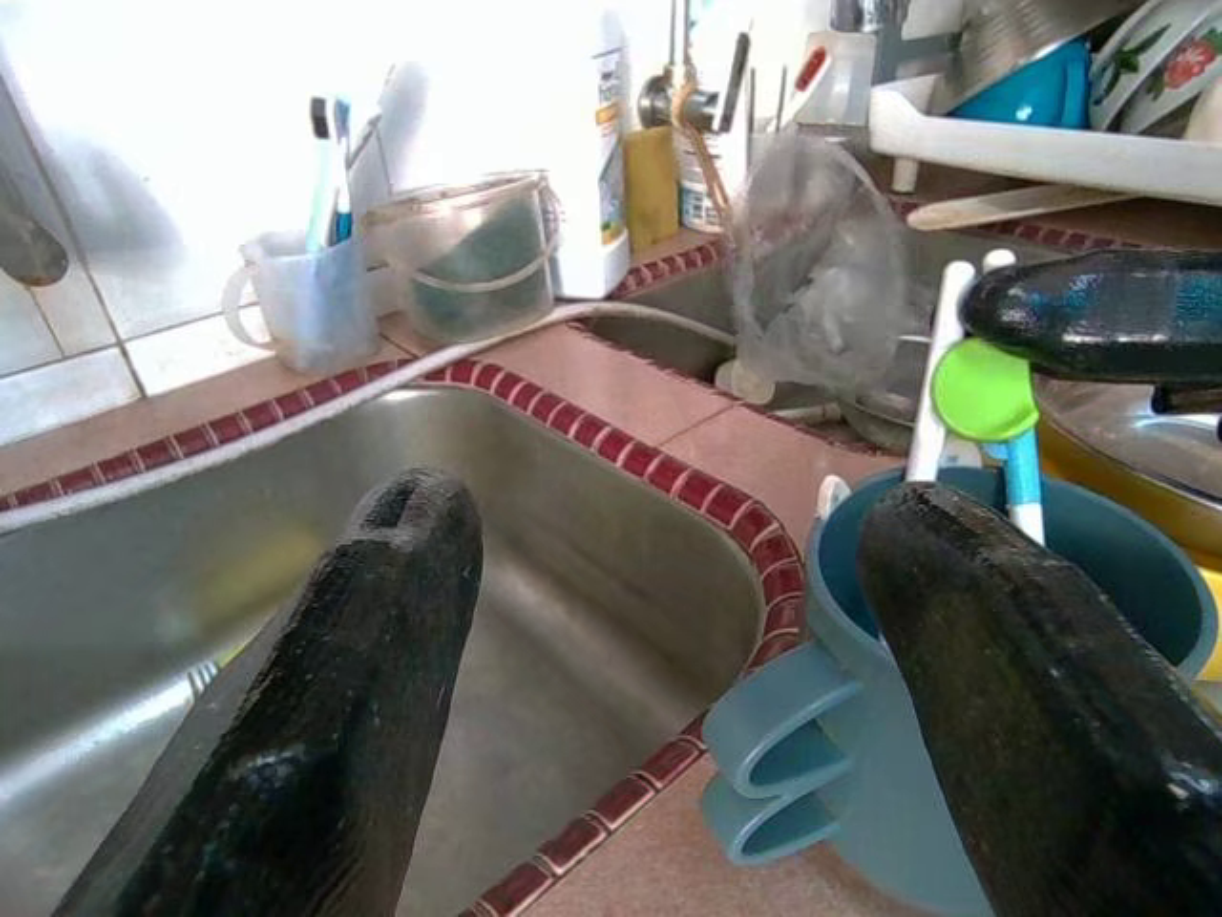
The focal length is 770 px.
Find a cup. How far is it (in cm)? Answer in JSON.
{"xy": [312, 295], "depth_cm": 45.2}
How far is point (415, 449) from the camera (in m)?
0.487
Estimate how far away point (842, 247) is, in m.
0.702
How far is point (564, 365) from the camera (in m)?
0.473
